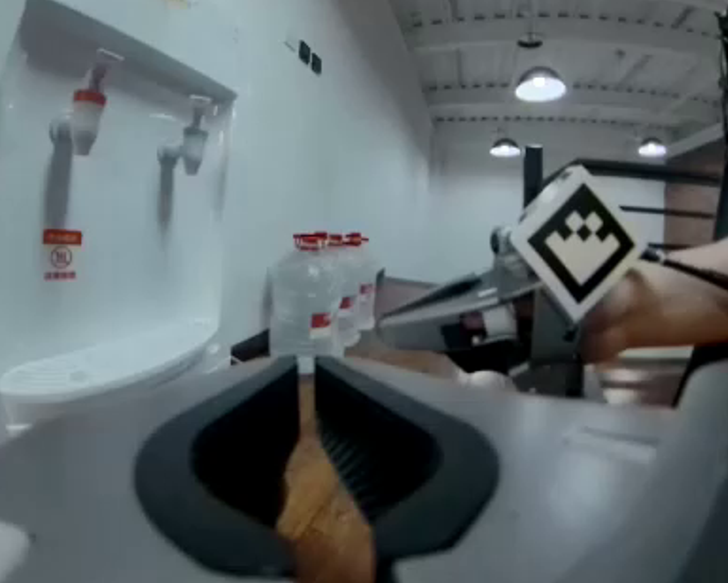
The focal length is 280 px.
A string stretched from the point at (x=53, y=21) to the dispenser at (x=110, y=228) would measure 18.1 cm.
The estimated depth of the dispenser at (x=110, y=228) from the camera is 18.2 cm.
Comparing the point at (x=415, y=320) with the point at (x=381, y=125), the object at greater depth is the point at (x=381, y=125).
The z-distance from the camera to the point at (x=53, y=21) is 5.8 cm.
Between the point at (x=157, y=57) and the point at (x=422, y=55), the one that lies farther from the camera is the point at (x=422, y=55).
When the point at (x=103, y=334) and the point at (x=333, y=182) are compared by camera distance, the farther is the point at (x=333, y=182).
